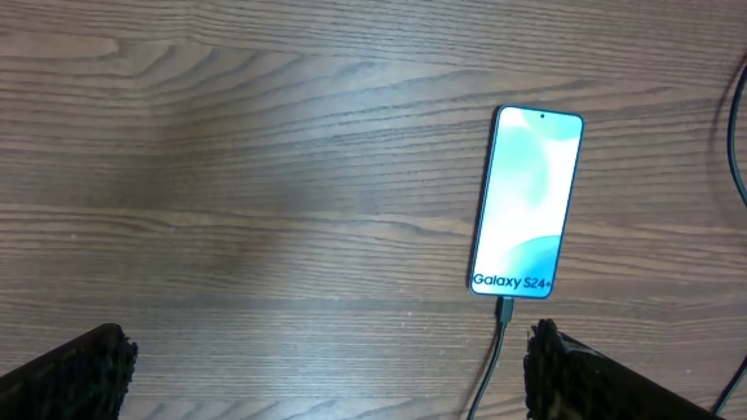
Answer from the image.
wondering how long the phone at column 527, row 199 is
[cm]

Probably 15.4cm.

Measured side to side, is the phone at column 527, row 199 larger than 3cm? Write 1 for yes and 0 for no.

1

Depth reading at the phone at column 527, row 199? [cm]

Somewhere near 34.4cm.

